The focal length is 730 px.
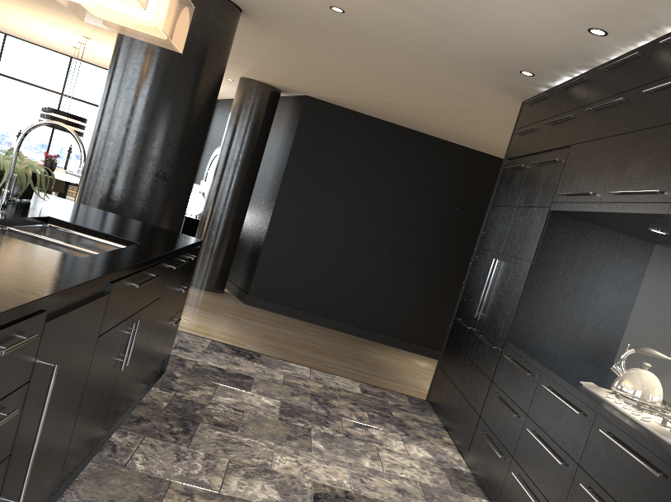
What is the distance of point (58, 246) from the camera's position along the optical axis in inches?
115

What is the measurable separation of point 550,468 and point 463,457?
136cm

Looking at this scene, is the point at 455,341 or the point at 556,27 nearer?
the point at 556,27

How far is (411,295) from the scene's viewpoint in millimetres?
9399

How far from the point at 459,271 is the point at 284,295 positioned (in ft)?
7.48

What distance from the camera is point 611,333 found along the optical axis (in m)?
4.38

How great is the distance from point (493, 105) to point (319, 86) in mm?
2524

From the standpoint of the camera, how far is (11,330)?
5.29 feet

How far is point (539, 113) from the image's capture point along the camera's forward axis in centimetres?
518

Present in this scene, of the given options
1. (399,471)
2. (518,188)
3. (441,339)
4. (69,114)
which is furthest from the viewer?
(69,114)

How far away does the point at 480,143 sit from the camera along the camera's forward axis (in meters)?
8.71

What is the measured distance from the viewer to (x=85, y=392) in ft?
8.17

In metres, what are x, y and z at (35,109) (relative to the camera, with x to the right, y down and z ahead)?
(-5.43, -2.54, 13.54)

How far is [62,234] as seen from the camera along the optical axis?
3376 millimetres

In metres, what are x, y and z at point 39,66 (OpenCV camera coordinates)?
(-5.30, -3.30, 13.45)

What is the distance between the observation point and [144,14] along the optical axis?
3516 millimetres

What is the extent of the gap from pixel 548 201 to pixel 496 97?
1.87 meters

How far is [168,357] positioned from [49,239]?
5.49 feet

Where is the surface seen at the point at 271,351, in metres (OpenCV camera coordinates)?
(-0.62, 0.98, 6.99)

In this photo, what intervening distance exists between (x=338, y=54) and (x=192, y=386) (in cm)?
326

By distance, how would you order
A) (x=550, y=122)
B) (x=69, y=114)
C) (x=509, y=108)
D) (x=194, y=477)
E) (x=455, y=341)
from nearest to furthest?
(x=194, y=477) → (x=550, y=122) → (x=455, y=341) → (x=509, y=108) → (x=69, y=114)

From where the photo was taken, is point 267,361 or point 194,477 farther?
point 267,361

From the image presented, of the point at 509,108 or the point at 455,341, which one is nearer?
the point at 455,341
